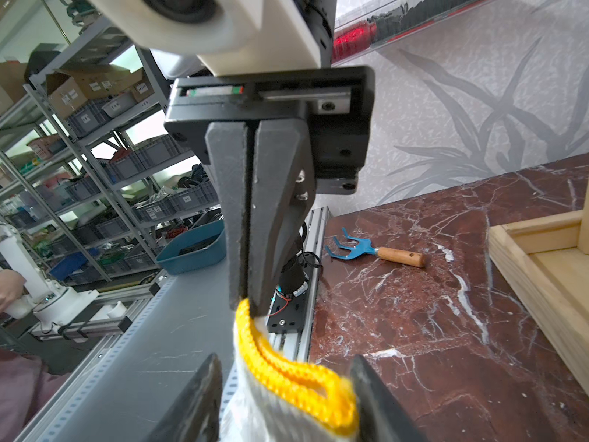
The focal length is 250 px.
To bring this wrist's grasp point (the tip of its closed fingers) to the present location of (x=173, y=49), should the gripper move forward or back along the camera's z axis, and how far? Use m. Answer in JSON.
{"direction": "back", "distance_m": 0.025}

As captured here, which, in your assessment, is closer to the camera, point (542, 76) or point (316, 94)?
point (316, 94)

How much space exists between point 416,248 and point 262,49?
0.470 meters

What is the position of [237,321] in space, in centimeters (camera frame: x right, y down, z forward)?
(-2.3, 3.7, 9.7)

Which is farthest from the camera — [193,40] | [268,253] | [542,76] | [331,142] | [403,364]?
[542,76]

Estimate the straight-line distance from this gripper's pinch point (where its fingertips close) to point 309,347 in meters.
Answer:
0.335

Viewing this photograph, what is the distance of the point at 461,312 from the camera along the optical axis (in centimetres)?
35.4

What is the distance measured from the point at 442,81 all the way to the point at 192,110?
2.072ft

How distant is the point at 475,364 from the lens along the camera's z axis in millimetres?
297

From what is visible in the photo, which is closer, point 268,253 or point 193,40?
point 193,40

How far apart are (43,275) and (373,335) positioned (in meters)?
0.961

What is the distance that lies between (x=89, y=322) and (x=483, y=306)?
0.909 m

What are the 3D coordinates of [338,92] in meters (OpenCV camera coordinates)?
(0.019, -0.053, 0.110)

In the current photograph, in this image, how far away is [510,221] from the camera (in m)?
0.455

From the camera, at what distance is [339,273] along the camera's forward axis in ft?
1.655

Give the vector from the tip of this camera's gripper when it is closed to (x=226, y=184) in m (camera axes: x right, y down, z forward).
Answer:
(-0.026, -0.066, 0.014)

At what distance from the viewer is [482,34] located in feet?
1.700

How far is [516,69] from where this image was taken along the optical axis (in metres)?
0.533

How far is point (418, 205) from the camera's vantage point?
594mm

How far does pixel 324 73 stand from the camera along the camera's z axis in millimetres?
110

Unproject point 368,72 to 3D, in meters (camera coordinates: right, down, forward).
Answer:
(0.031, -0.059, 0.108)

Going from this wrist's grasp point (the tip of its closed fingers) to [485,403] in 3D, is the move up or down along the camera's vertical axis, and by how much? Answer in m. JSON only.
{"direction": "down", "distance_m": 0.125}

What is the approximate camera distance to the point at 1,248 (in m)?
0.682

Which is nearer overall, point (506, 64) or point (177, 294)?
point (506, 64)

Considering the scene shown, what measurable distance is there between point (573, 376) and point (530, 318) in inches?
2.65

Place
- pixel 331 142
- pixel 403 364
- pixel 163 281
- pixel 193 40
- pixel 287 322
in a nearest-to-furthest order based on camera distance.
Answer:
pixel 193 40 → pixel 331 142 → pixel 403 364 → pixel 287 322 → pixel 163 281

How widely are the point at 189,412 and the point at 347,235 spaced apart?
55.2cm
